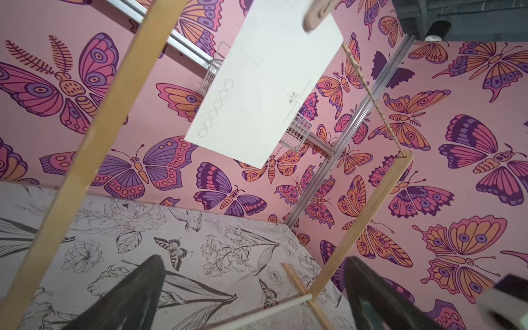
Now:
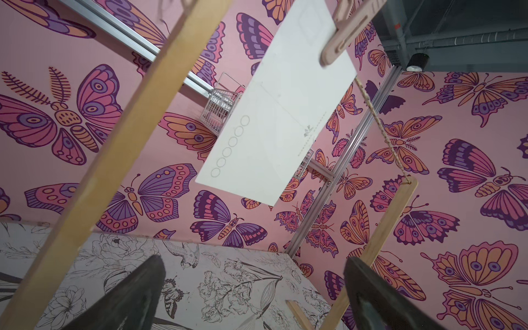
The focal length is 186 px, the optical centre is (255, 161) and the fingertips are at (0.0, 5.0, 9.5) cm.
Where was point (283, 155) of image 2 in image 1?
[268, 120]
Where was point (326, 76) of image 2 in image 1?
[311, 42]
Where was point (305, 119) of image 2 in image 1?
[289, 85]
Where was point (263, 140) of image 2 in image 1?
[247, 106]
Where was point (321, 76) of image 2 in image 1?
[306, 42]
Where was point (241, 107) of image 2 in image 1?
[224, 71]
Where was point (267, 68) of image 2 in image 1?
[248, 33]
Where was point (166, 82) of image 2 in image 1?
[151, 43]
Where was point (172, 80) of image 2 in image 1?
[156, 41]
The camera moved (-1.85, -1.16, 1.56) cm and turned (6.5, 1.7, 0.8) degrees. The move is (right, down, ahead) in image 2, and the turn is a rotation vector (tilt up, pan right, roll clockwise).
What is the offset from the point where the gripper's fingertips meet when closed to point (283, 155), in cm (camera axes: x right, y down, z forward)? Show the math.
In image 1: (268, 120)
Lens distortion: small
With the camera's turn undone = (268, 120) rotated by (-6.5, -1.7, -0.8) degrees = (262, 142)
Disparity in x = 262 − 283 = -21 px
Pixels from centre = 262 − 255 = 7 px
Depth = (focal length × move right − pixels from centre × move ahead) ÷ disparity = (186 × (-1.85) − 7 × 1.56) ÷ (-21) = (-344.1 − 10.92) ÷ (-21) = -355.02 ÷ (-21) = 16.9 cm
Right of the camera = (x − centre x) × depth ÷ focal length = (283 − 255) × 16.9 ÷ 186 = 2.5 cm
Down from the camera = (y − centre y) × depth ÷ focal length = (155 − 161) × 16.9 ÷ 186 = -0.5 cm
Offset = (right, down, depth) − fingertips = (2.5, -0.5, 16.9) − (0.0, 5.0, 9.5) = (2.5, -5.5, 7.4) cm
Between the fingers? no
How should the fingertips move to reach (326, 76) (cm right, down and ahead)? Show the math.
In image 1: (311, 42)
Lens distortion: small
With the camera's turn undone = (311, 42) rotated by (-6.5, -1.7, -0.8) degrees = (300, 70)
Disparity in x = 300 − 326 = -26 px
Pixels from centre = 300 − 255 = 45 px
Depth = (focal length × move right − pixels from centre × move ahead) ÷ disparity = (186 × (-1.85) − 45 × 1.56) ÷ (-26) = (-344.1 − 70.2) ÷ (-26) = -414.3 ÷ (-26) = 15.9 cm
Right of the camera ≈ 6.1 cm
Down from the camera ≈ -6.9 cm
Offset = (right, down, depth) − fingertips = (6.1, -6.9, 15.9) − (0.0, 5.0, 9.5) = (6.1, -11.9, 6.4) cm
Between the fingers? no
